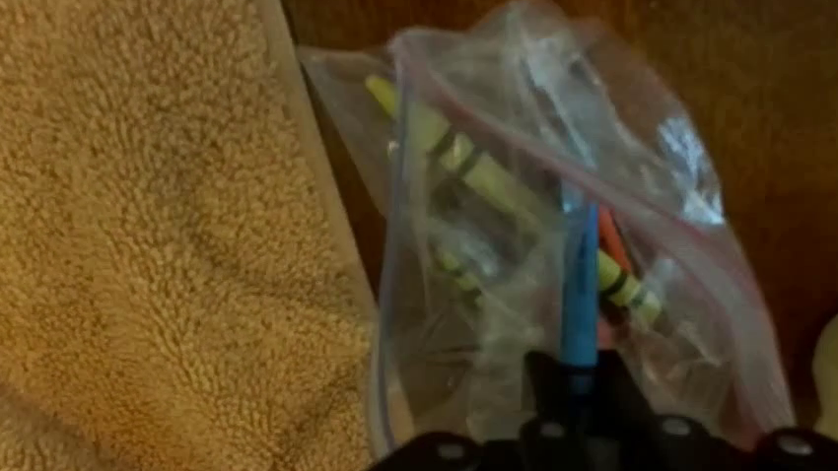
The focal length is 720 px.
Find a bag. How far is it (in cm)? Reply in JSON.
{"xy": [526, 149], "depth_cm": 15.4}
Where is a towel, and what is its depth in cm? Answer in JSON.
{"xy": [89, 314], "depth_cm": 17.8}
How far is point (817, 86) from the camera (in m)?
0.168
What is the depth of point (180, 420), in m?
0.189
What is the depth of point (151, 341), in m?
0.178
